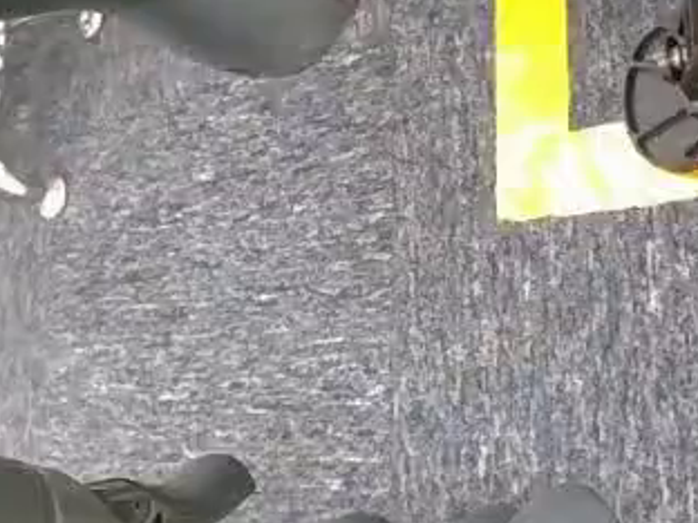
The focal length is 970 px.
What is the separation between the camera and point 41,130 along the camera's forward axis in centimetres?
114.8

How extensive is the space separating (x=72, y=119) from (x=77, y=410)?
1.083 feet

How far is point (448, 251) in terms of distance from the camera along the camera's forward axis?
2.483ft

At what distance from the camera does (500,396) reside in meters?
0.708

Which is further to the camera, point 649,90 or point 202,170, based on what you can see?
point 202,170

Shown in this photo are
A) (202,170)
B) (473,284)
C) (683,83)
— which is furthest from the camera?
(202,170)

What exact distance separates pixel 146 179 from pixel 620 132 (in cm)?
52.6

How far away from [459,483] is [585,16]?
35.8 centimetres

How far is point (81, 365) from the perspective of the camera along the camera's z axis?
41.29 inches

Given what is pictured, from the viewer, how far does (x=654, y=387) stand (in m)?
0.632

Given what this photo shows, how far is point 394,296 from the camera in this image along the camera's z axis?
2.580 ft

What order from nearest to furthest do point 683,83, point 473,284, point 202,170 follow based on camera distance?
point 683,83 < point 473,284 < point 202,170

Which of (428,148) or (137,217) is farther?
(137,217)

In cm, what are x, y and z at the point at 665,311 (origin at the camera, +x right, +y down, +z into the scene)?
(20.8, 3.3, 63.5)

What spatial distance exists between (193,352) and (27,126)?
410mm

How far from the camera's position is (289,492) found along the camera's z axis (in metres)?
0.830

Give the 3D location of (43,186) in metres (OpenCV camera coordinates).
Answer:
(-0.356, -0.087, 1.132)

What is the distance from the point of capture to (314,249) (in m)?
0.854

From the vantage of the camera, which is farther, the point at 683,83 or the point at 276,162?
the point at 276,162

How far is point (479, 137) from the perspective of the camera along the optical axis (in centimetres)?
75.3

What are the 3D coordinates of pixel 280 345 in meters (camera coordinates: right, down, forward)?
(-0.060, 0.075, 0.861)

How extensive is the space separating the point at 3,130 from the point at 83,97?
6.34 inches

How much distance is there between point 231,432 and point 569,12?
468 millimetres
